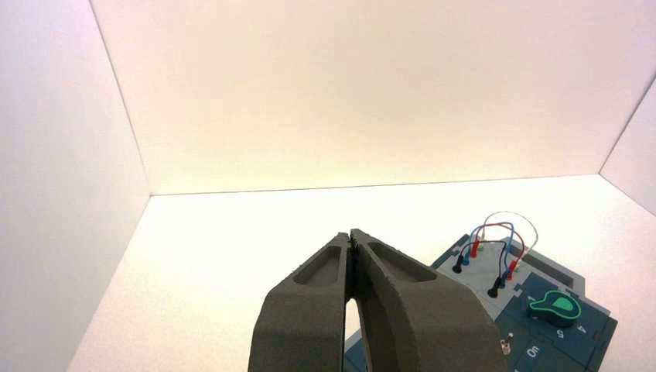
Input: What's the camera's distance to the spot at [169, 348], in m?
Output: approx. 0.480 meters
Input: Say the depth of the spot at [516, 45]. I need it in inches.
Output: approx. 25.9 inches
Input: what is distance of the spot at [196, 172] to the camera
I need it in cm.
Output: approx. 74.5 centimeters
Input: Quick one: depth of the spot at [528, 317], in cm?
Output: approx. 43.9 centimeters
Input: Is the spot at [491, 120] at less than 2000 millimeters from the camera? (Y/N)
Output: Y
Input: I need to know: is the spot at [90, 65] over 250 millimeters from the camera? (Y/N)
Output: Y
